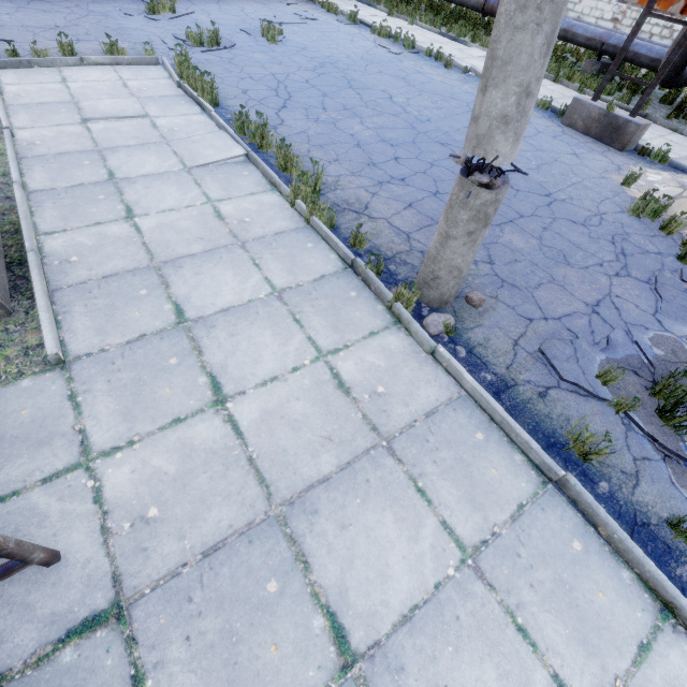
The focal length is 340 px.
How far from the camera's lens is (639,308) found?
4.48m

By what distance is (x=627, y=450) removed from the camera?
123 inches

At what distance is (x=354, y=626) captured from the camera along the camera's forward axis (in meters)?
2.12

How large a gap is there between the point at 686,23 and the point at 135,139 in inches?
421

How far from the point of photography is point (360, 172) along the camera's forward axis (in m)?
5.87

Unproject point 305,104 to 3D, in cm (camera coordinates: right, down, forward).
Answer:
(-83, -523, 752)

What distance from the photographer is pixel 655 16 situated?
23.3 feet

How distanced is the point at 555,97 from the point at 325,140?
8781mm

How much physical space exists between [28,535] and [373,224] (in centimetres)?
468

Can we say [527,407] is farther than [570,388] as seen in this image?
No

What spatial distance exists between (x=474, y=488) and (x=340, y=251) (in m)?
2.98

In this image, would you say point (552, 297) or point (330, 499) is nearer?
point (330, 499)

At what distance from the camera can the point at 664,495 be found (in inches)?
115

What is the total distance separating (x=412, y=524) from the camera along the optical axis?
99.3 inches

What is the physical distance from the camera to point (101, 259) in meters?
3.81

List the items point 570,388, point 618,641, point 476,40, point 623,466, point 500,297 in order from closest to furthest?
point 618,641
point 623,466
point 570,388
point 500,297
point 476,40

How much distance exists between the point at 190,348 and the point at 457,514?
270 centimetres

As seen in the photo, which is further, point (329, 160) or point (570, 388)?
point (329, 160)

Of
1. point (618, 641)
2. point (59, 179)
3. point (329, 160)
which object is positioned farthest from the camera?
point (329, 160)

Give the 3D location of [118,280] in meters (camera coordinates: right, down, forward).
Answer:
(-2.39, -0.67, 3.65)

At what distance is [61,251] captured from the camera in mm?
3809

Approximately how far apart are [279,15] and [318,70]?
6.20 meters

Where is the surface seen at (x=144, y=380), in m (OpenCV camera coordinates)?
(-1.72, 0.32, 2.97)
